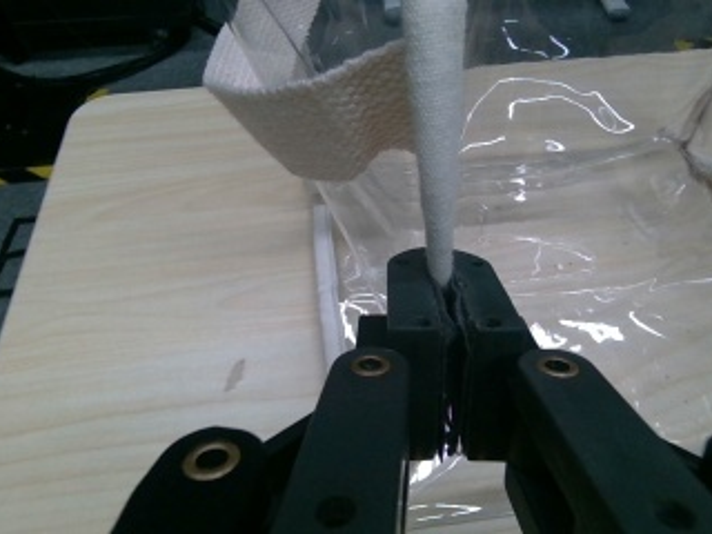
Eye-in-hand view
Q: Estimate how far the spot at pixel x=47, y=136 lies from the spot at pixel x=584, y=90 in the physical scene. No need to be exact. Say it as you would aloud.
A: fifty-three inches
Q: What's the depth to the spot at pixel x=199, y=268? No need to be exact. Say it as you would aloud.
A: ten inches
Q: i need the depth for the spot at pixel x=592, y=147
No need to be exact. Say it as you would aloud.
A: twelve inches
